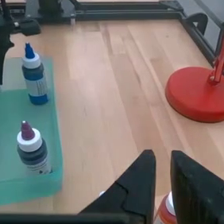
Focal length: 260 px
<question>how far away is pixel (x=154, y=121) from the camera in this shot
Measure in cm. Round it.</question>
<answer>roughly 47 centimetres</answer>
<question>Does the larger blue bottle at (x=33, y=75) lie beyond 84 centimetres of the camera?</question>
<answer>no</answer>
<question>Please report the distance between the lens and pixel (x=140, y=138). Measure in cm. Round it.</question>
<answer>roughly 45 centimetres</answer>
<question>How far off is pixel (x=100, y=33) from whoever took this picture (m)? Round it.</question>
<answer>roughly 0.69 metres</answer>
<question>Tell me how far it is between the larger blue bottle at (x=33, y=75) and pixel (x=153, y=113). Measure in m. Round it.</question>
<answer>roughly 0.22 metres</answer>
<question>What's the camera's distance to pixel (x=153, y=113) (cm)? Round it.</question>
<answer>roughly 49 centimetres</answer>
